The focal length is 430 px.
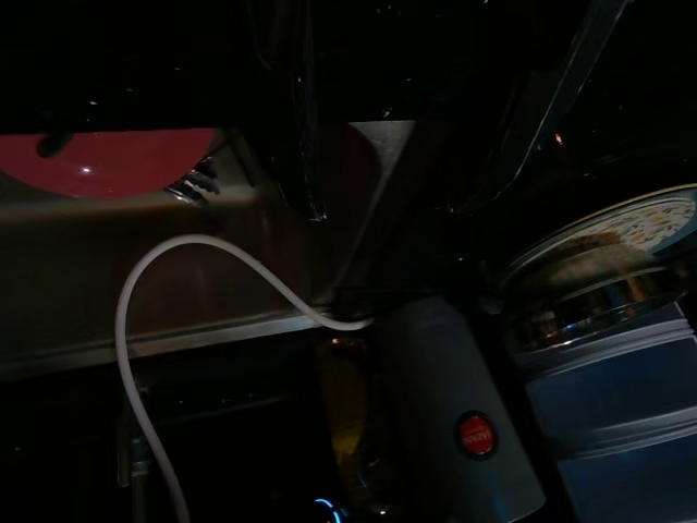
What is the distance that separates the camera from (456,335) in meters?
0.491

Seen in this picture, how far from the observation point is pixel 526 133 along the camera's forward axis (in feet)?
0.262

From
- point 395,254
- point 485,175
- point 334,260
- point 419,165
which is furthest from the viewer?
point 334,260

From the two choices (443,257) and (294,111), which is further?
(443,257)

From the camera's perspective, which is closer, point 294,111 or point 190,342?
point 294,111

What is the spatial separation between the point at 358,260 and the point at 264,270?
14.6cm

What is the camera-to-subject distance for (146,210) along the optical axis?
1.794 feet

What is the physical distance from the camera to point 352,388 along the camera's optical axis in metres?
0.587

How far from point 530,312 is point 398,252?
0.140 metres

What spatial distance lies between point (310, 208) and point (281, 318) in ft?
1.469

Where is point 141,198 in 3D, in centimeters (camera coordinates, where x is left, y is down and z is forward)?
(25.8, -8.9, 54.5)

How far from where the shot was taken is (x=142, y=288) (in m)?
0.520

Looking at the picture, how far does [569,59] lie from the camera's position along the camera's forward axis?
65 mm

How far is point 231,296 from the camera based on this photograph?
0.536 m

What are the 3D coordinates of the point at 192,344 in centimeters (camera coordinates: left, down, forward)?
(18.5, 9.3, 52.5)

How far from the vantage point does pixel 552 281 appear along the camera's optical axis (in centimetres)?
39.3

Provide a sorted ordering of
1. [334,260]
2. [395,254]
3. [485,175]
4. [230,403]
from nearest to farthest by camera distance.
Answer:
[485,175] → [395,254] → [334,260] → [230,403]

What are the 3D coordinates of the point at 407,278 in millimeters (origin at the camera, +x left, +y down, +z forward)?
(-65, 10, 441)

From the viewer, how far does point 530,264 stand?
1.329 ft

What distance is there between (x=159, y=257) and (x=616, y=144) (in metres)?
0.489

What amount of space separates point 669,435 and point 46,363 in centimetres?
71.3

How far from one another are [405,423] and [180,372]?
0.968 ft

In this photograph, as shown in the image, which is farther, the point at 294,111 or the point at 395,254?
the point at 395,254
